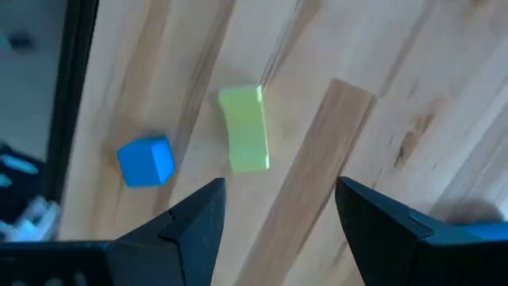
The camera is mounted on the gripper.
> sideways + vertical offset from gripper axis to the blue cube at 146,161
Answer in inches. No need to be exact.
The sideways and vertical offset from the gripper's axis to the blue cube at 146,161 is 4 inches left and 1 inch down.
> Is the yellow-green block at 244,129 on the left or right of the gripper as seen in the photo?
Left for the yellow-green block at 244,129.
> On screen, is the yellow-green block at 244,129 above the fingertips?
Yes.
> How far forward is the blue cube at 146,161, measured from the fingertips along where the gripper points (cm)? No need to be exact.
I'd say 8 centimetres.
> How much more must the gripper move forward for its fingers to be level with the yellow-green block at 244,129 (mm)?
Roughly 85 millimetres.
